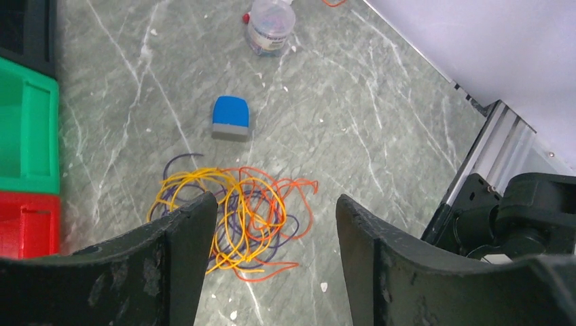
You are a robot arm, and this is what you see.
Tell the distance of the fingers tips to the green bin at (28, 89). 28.2 centimeters.
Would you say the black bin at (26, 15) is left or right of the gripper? Left.
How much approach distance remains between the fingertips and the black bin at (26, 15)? 22.1 centimeters.
